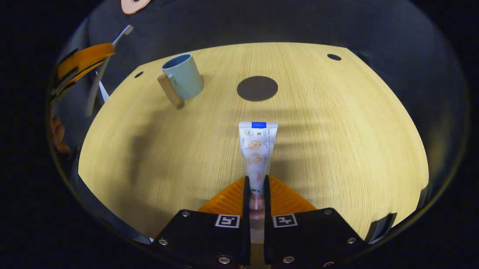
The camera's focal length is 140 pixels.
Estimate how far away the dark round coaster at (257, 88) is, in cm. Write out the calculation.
Real size ≈ 9.5 cm
Endpoints: (237, 88), (277, 88)
Size in the image = 277 - 237 = 40 px
Depth = focal length * real size / size in the image = 140 * 9.5 / 40 = 33.2 cm
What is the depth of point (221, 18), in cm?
41.0
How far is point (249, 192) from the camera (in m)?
0.113
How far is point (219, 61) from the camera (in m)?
0.433
